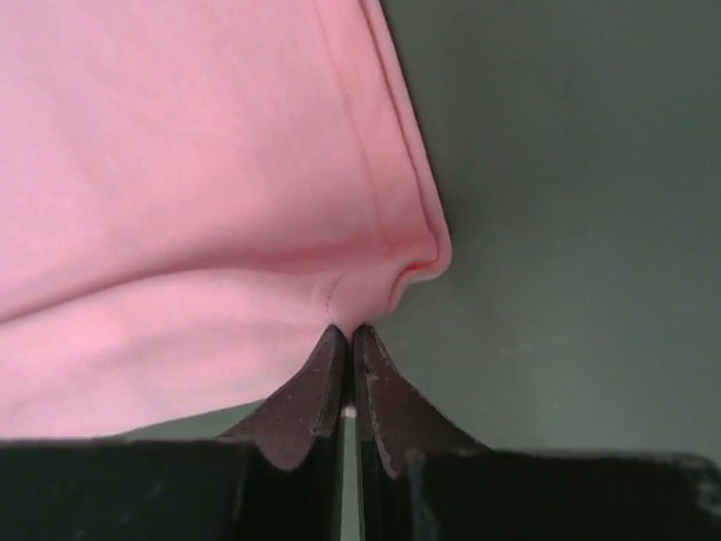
**Question:** I need the depth offset of the spot at <463, 382> relative to the spot at <488, 94>, please. Report lengths in metres. Number only.
**Answer:** 0.030

**Question:** Work out how far the spot at <394, 313> is from the camera's viewpoint. Report lengths in metres. Number only.
**Answer:** 0.216

**Question:** How much distance separates the camera from the spot at <122, 90>? Report lengths in metres. Number only.
**Answer:** 0.242

**Question:** What's the camera depth reading for the spot at <303, 61>? Report lengths in metres. Number only.
**Answer:** 0.204

**Question:** camera to the spot at <614, 25> distance pls
Report lengths in metres. Number only.
**Answer:** 0.162

